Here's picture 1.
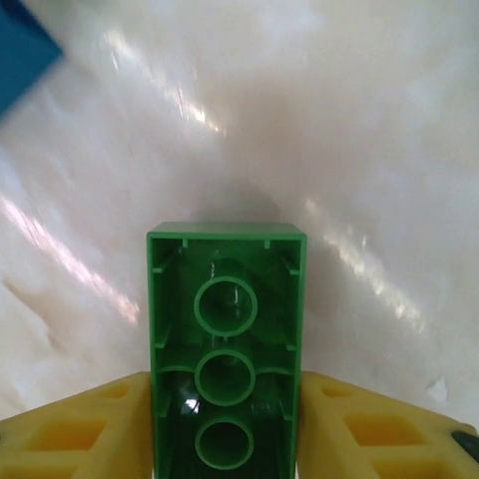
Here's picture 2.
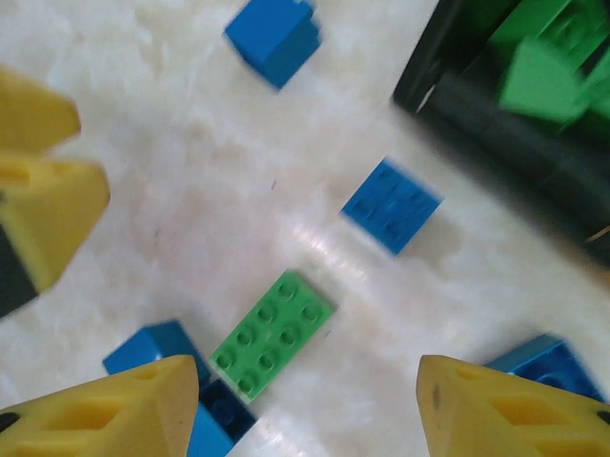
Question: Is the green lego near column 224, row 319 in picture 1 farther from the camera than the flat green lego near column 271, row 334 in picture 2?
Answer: no

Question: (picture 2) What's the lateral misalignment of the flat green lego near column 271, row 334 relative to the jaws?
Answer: left: 0.7 inches

